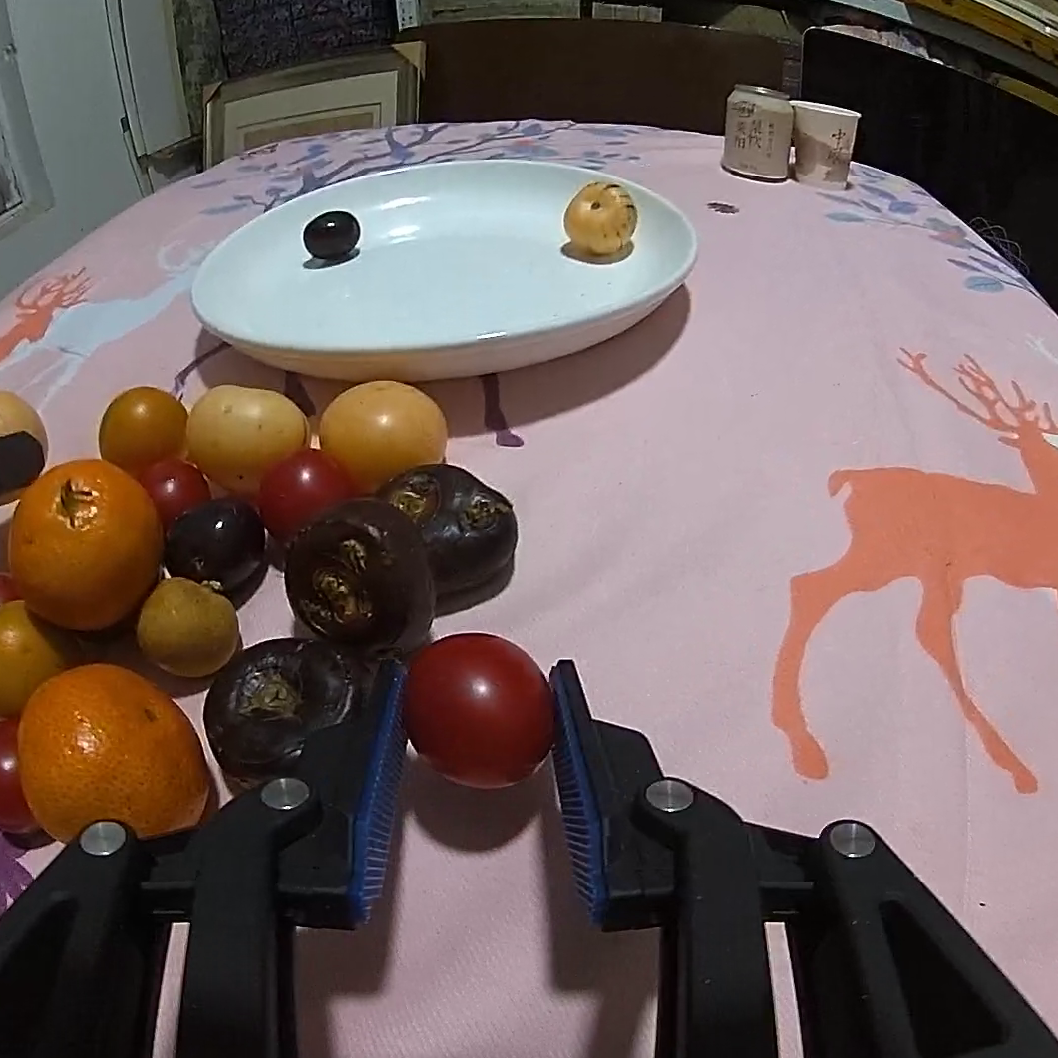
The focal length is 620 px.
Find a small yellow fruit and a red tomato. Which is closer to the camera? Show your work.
Small yellow fruit: pixel (603, 219), depth ≈ 28.9 cm
Red tomato: pixel (479, 708), depth ≈ 10.5 cm
Depths: 10.5 < 28.9
Closer: red tomato
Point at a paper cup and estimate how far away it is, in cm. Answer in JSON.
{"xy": [823, 142], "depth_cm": 42.3}
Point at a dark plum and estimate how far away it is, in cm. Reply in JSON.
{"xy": [332, 234], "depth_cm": 31.3}
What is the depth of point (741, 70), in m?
0.972
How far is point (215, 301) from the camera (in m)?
0.266
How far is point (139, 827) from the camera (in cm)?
9.9
